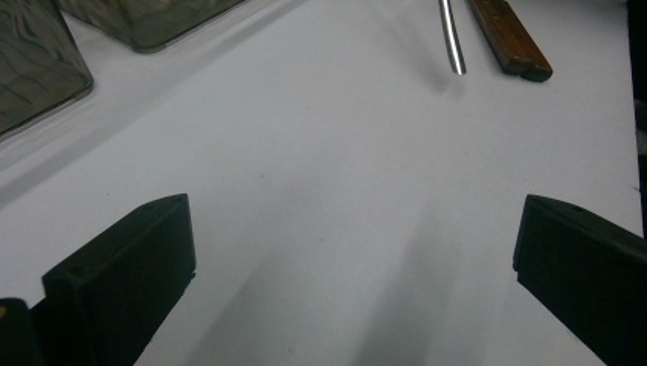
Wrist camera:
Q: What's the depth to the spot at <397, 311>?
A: 0.121 metres.
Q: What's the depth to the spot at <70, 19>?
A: 0.198 metres.
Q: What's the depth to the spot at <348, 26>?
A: 0.234 metres.
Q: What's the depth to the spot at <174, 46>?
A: 0.195 metres.
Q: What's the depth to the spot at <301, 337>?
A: 0.112 metres.
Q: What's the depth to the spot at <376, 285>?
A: 0.126 metres.
